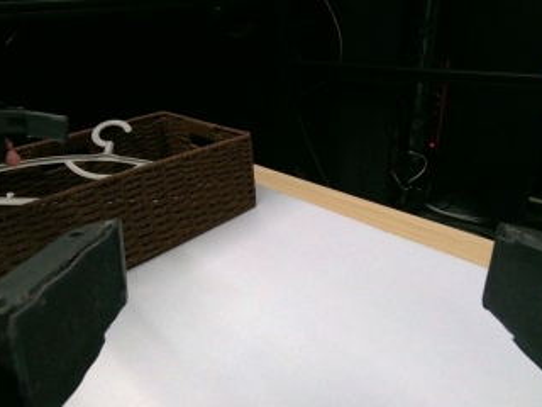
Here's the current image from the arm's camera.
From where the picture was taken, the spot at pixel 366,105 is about 1.550 m away.
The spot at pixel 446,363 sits 0.314 m from the camera.
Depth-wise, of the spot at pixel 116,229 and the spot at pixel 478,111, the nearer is the spot at pixel 116,229.
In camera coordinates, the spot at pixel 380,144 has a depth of 1.593 m.
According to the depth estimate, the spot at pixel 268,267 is 0.453 m from the camera.
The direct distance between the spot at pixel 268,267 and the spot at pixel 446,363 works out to 0.215 m.
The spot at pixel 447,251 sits 0.488 m from the camera.
